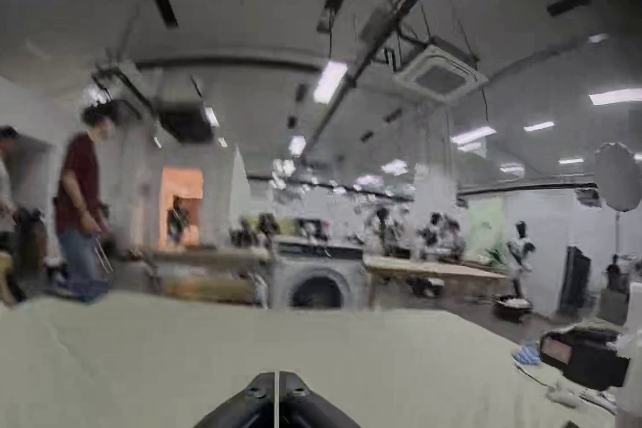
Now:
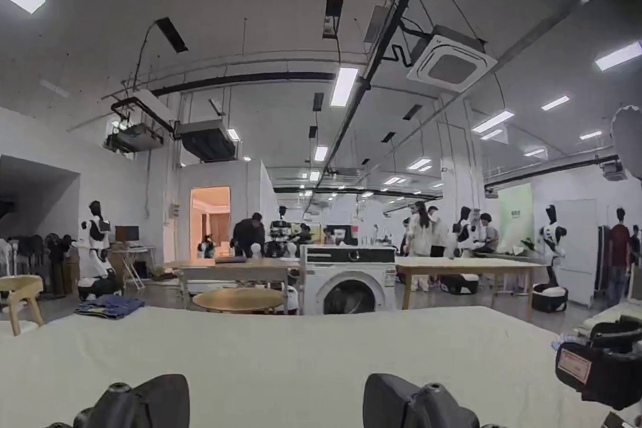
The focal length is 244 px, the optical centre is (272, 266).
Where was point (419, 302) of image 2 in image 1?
[384, 302]
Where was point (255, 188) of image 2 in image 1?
[228, 174]
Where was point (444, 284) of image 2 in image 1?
[409, 287]
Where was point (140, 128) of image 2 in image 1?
[119, 102]
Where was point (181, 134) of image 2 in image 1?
[160, 112]
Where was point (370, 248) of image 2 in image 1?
[341, 246]
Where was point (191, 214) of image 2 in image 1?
[161, 196]
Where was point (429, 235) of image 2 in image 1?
[398, 237]
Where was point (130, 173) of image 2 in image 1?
[104, 148]
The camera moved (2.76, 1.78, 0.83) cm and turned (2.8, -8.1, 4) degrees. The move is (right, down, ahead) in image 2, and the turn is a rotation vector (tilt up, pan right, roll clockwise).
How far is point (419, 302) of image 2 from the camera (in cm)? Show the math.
Same point in image 1: (384, 302)
Lens distortion: too large to triangulate
Estimated depth ≈ 339.0 cm
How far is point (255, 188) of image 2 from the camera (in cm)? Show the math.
Same point in image 1: (228, 174)
Lens distortion: small
Corrected for the turn = (228, 174) rotated by (-2.8, 8.1, -4) degrees = (258, 191)
Disparity in x = 258 - 255 = 3 px, too small to triangulate
Estimated depth ≈ 626.2 cm
